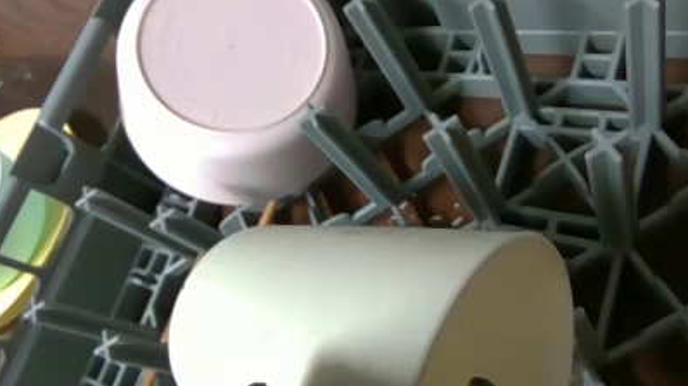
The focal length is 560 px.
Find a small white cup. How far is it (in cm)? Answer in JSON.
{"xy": [230, 38], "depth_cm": 24.1}
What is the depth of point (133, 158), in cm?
33.0
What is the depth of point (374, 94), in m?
0.306
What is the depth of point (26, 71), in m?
0.514
